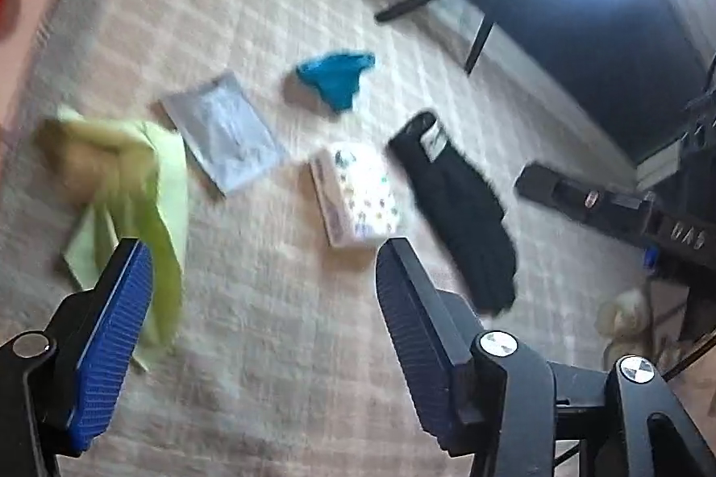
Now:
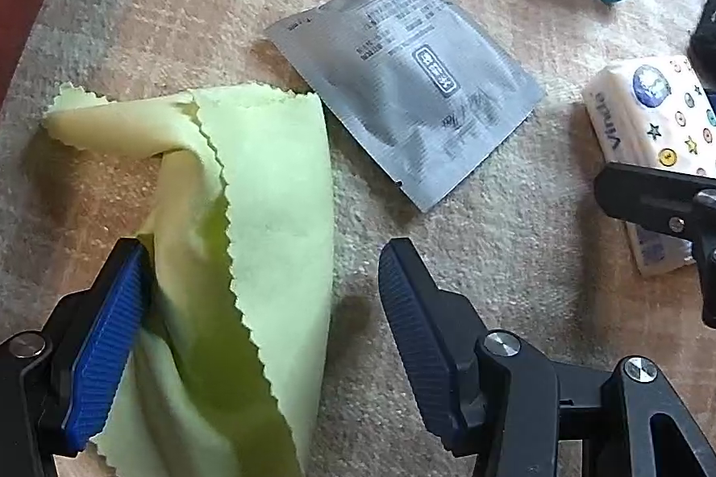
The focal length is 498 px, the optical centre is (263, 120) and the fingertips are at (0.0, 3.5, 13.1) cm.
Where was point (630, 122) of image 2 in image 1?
[331, 173]
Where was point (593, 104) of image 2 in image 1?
[313, 162]
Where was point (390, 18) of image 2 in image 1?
[218, 104]
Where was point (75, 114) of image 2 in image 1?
[76, 121]
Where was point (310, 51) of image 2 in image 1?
[179, 113]
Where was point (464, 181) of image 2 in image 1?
[243, 186]
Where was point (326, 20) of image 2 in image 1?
[189, 99]
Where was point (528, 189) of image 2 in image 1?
[273, 196]
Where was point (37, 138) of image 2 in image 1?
[45, 128]
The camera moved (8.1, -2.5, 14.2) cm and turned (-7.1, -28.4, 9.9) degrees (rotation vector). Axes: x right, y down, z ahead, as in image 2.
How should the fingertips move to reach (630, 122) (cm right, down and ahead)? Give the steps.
Same point in image 1: (331, 173)
Lens distortion: significant, but it mostly cancels in the depth
Without the rotation = (331, 173) rotated by (7.1, 28.4, -9.9) degrees = (630, 75)
Disparity in y = 75 − 122 = -47 px
Pixels from centre = 75 − 120 = -45 px
Depth = (focal length × move down − pixels from centre × move ahead) / disparity = (498 × (-2.5) − (-45) × 14.2) / (-47) = (-1245 − (-639)) / (-47) = -606 / (-47) = 12.9 cm
Right of the camera ≈ 11.9 cm
Down from the camera ≈ 0.1 cm
From the fingertips = (right, down, depth) − fingertips = (11.9, 0.1, 12.9) − (0.0, 3.5, 13.1) = (11.9, -3.4, -0.2) cm
Would closing now pinch that exact spot? no
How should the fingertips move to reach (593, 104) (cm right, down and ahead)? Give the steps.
Same point in image 1: (313, 162)
Lens distortion: too large to triangulate
Depth by eye ≈ 14.8 cm
Right of the camera ≈ 11.7 cm
Down from the camera ≈ -0.6 cm
From the fingertips = (right, down, depth) − fingertips = (11.7, -0.6, 14.8) − (0.0, 3.5, 13.1) = (11.7, -4.1, 1.7) cm
Would closing now pinch that exact spot? no
